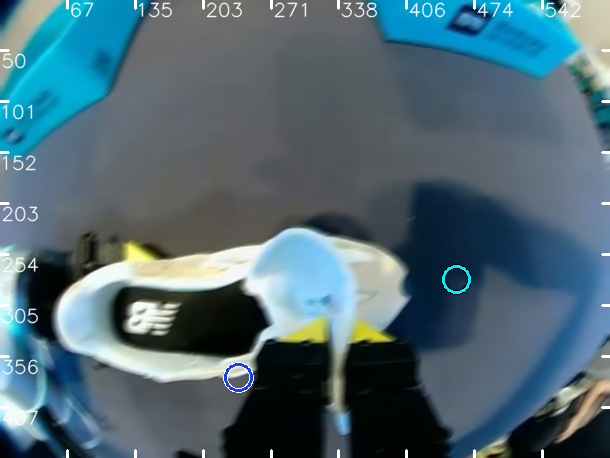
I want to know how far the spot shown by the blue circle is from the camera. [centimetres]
21.7
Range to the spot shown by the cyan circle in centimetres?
22.5
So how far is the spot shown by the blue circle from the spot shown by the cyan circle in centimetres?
25.0
